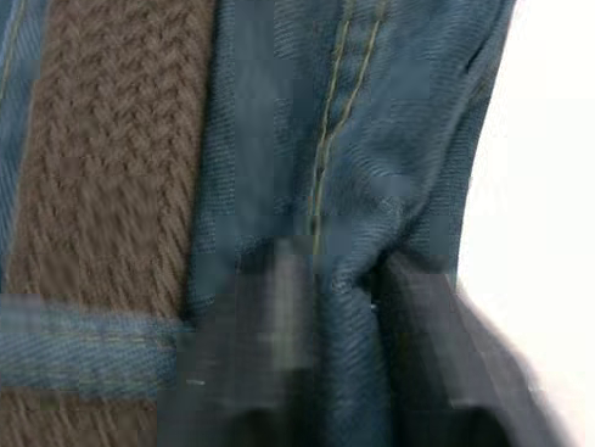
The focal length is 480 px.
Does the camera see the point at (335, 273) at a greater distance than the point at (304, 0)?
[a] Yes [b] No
[b]
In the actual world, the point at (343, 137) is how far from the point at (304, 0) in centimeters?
3 centimeters.
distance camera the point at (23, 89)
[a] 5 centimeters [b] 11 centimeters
[b]
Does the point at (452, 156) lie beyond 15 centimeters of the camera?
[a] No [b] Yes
[a]
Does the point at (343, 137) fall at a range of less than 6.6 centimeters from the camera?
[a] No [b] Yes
[a]
